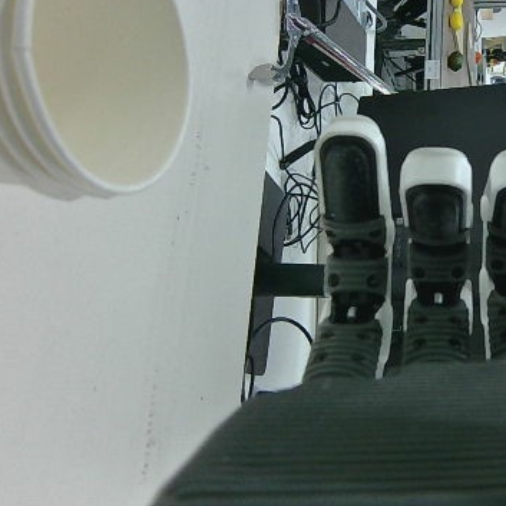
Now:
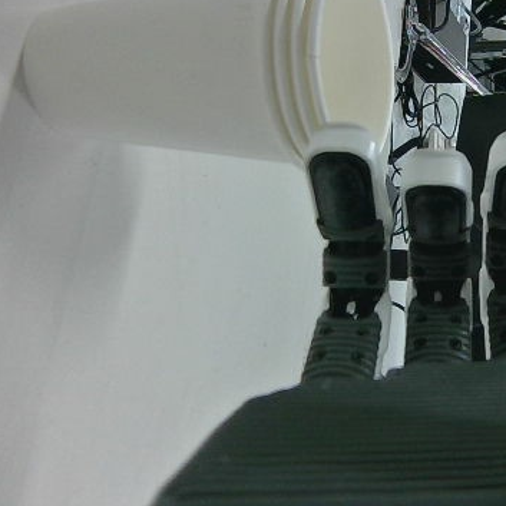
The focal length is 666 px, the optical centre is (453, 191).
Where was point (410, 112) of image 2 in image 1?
[305, 113]
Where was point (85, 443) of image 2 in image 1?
out of view
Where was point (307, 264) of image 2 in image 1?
[155, 289]
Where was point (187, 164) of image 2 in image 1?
out of view
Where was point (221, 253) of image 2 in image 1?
[23, 286]
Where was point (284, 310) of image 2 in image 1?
[123, 344]
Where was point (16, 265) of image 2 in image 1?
out of view
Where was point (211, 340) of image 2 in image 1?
[10, 391]
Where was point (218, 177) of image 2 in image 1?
[15, 196]
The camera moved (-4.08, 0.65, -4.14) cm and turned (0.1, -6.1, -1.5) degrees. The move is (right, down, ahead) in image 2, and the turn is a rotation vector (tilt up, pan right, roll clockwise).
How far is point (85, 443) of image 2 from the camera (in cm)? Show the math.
In image 1: out of view, so can't triangulate
Estimated depth ≈ 28.2 cm
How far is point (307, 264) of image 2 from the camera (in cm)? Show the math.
In image 1: (155, 289)
Lens distortion: small
With the camera's turn undone = (155, 289) rotated by (-0.1, 6.1, 1.5) degrees = (234, 280)
Parallax in x = 234 - 307 = -73 px
Pixels from centre = 234 - 453 = -219 px
Depth = (focal length * move right - pixels from centre * move ahead) / parallax = (666 * (-4.08) - (-219) * (-4.14)) / (-73) = (-2717.28 - 906.66) / (-73) = -3623.94 / (-73) = 49.6 cm
